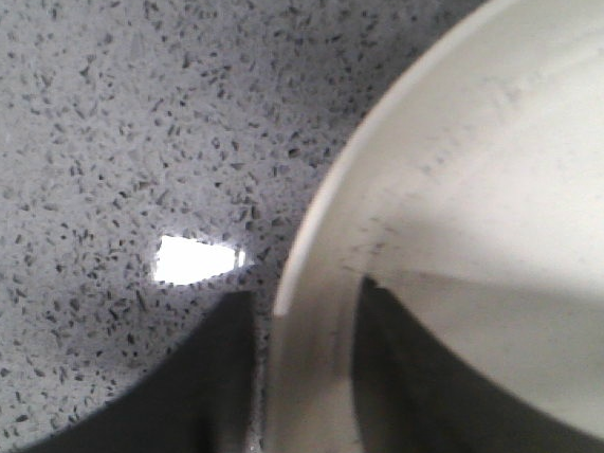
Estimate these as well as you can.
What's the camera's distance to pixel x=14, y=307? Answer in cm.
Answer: About 13.9 cm from the camera.
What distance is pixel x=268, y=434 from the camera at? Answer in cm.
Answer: Depth: 12.8 cm.
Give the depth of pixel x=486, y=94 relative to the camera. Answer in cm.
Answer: Maybe 11.8 cm.
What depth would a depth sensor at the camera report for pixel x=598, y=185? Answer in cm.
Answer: I'd estimate 12.3 cm.
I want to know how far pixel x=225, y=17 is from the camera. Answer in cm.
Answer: Approximately 12.8 cm.
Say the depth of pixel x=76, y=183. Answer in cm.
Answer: Approximately 13.5 cm.
